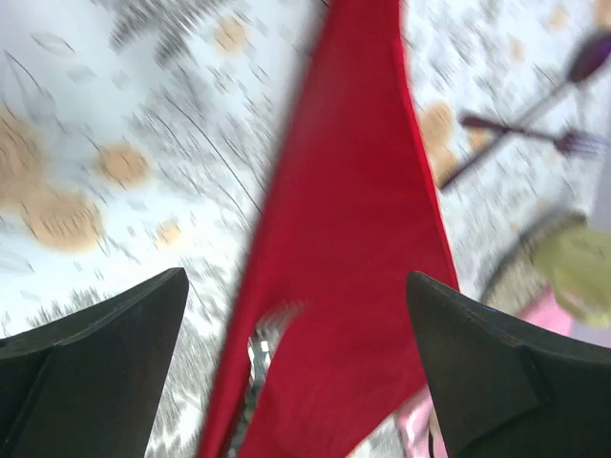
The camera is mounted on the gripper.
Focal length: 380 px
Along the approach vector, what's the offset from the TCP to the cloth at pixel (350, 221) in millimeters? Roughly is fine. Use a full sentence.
Along where the gripper points, the separation between its tips and the cloth at pixel (350, 221) is 97 mm.
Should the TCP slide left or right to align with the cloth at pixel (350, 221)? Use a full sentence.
With the gripper as reference, the cloth at pixel (350, 221) sits to the right.
